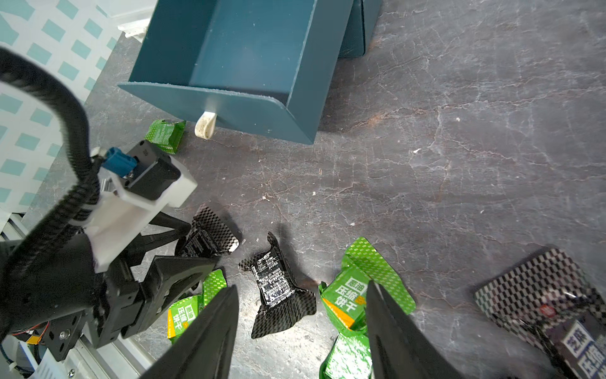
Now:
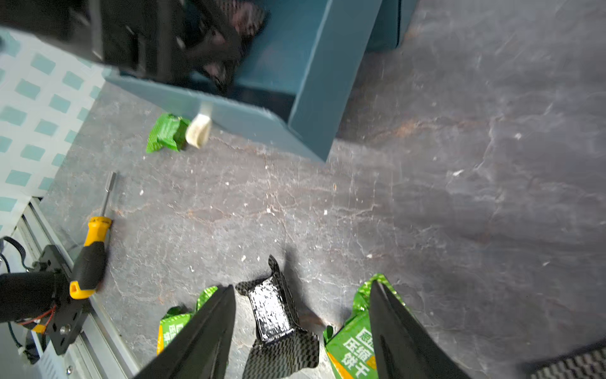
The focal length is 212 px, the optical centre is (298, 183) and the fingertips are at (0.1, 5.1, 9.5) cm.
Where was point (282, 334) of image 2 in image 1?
[284, 297]
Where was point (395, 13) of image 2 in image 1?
[360, 25]
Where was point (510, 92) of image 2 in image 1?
[451, 86]
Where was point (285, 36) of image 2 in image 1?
[274, 46]
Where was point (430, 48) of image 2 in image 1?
[390, 55]
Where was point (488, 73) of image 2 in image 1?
[434, 72]
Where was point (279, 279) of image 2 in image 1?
[277, 252]
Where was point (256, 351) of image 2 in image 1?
[261, 317]
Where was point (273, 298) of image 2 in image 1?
[274, 268]
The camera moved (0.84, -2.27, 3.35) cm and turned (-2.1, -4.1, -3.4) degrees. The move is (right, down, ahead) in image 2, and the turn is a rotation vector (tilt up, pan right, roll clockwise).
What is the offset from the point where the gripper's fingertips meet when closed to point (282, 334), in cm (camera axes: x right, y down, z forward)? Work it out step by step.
In image 1: (284, 297)
Lens distortion: small
With the camera's turn undone = (284, 297) rotated by (2.1, 4.1, 3.4) degrees = (293, 286)
Disparity in y = 286 - 334 = -48 px
Pixels from centre = 286 - 183 = 103 px
Depth = (focal length * move down - pixels from centre * move ahead) / disparity = (212 * (-2.27) - 103 * 3.35) / (-48) = (-481.24 - 345.05) / (-48) = -826.29 / (-48) = 17.2 cm
Right of the camera ≈ -1.2 cm
Down from the camera ≈ 11.4 cm
From the fingertips = (right, down, depth) - fingertips = (-1.2, 11.4, 17.2) - (0.1, 5.1, 9.5) = (-1.3, 6.3, 7.7) cm
Between the fingers? no
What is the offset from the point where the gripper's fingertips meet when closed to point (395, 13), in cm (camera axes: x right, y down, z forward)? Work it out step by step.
In image 1: (360, 25)
Lens distortion: small
With the camera's turn undone = (360, 25) rotated by (2.1, 4.1, 3.4) degrees = (389, 13)
Disparity in x = 389 - 395 = -6 px, too small to triangulate
Depth ≈ 18.5 cm
Right of the camera ≈ 8.5 cm
Down from the camera ≈ -13.9 cm
From the fingertips = (right, down, depth) - fingertips = (8.5, -13.9, 18.5) - (0.1, 5.1, 9.5) = (8.4, -19.0, 9.0) cm
Between the fingers? no
